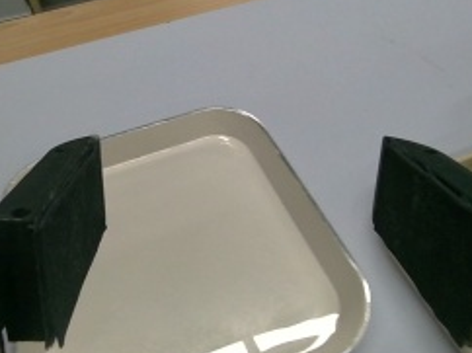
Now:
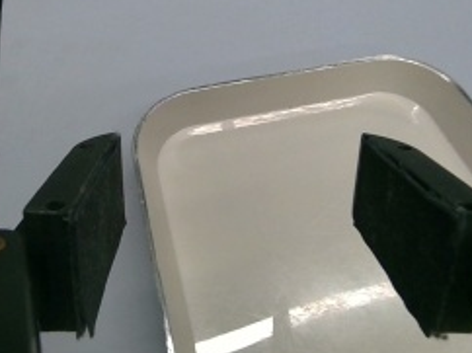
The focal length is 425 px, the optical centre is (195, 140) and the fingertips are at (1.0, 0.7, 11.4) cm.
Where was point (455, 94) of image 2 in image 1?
[261, 133]
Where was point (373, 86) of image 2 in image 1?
[206, 131]
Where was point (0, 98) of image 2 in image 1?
out of view
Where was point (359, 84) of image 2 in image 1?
[194, 131]
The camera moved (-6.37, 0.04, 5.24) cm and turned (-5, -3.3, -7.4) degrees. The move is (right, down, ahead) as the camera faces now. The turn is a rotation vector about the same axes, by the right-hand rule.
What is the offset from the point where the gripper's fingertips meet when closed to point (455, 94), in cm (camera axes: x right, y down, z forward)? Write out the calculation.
Same point in image 1: (261, 133)
Lens distortion: small
Corrected for the turn = (261, 133) rotated by (5, 3.3, 7.4) degrees = (289, 106)
Parallax in x = 289 - 455 = -166 px
Pixels from centre = 289 - 195 = 94 px
Depth = (focal length * move right - pixels from centre * move ahead) / parallax = (425 * (-6.37) - 94 * 5.24) / (-166) = (-2707.25 - 492.56) / (-166) = -3199.81 / (-166) = 19.3 cm
Right of the camera = (x - centre x) * depth / focal length = (455 - 195) * 19.3 / 425 = 11.8 cm
Down from the camera = (y - centre y) * depth / focal length = (94 - 140) * 19.3 / 425 = -2.1 cm
From the fingertips = (right, down, depth) - fingertips = (11.8, -2.1, 19.3) - (1.0, 0.7, 11.4) = (10.8, -2.8, 7.9) cm
Between the fingers? no
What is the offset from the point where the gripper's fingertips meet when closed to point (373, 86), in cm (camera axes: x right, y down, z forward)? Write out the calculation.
Same point in image 1: (206, 131)
Lens distortion: small
Corrected for the turn = (206, 131) rotated by (5, 3.3, 7.4) degrees = (234, 97)
Parallax in x = 234 - 373 = -139 px
Pixels from centre = 234 - 195 = 39 px
Depth = (focal length * move right - pixels from centre * move ahead) / parallax = (425 * (-6.37) - 39 * 5.24) / (-139) = (-2707.25 - 204.36) / (-139) = -2911.61 / (-139) = 20.9 cm
Right of the camera = (x - centre x) * depth / focal length = (373 - 195) * 20.9 / 425 = 8.8 cm
Down from the camera = (y - centre y) * depth / focal length = (86 - 140) * 20.9 / 425 = -2.7 cm
From the fingertips = (right, down, depth) - fingertips = (8.8, -2.7, 20.9) - (1.0, 0.7, 11.4) = (7.8, -3.4, 9.5) cm
Between the fingers? no
